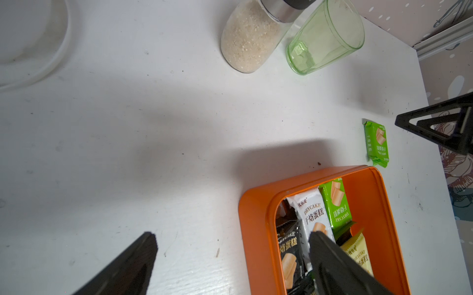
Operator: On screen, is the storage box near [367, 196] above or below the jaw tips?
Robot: Above
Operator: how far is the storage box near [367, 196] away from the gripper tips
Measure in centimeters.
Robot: 23.2 centimeters
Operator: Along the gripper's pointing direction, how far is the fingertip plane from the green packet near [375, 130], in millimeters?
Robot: 228 millimeters
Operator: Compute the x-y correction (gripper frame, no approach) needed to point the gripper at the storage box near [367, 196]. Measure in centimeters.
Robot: Right: 18.7 centimeters / down: 7.7 centimeters
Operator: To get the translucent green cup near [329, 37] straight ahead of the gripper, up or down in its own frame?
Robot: Up
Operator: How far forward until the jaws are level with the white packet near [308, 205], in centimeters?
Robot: 7.4 centimeters
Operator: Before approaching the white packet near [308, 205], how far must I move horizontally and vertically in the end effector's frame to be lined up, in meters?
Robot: Right: 0.083 meters / down: 0.053 meters
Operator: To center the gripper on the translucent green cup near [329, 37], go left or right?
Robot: Right
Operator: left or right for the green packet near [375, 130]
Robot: Right
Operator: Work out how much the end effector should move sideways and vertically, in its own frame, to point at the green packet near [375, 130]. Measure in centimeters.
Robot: Right: 26.8 centimeters / down: 3.1 centimeters
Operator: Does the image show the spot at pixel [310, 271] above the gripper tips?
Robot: No
